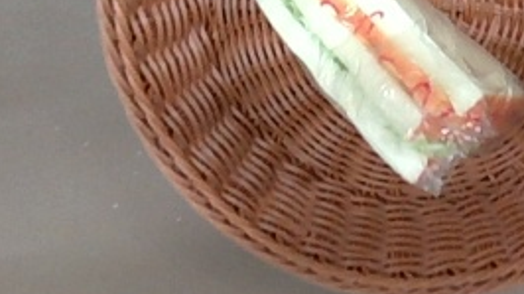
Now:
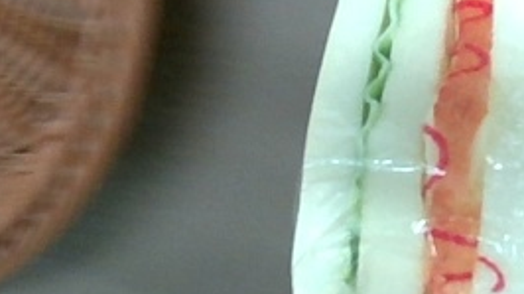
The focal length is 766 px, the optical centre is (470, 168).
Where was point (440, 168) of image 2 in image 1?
out of view
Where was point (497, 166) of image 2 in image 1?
out of view
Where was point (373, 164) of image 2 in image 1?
out of view
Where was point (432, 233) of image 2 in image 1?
out of view
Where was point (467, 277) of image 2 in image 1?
out of view
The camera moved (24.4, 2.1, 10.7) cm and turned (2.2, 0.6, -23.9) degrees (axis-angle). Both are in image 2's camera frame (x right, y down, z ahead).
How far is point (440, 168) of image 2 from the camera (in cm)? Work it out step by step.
Match in image 1: out of view, so can't triangulate
Estimated depth ≈ 13.9 cm
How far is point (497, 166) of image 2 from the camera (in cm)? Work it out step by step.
Match in image 1: out of view, so can't triangulate
Estimated depth ≈ 14.0 cm
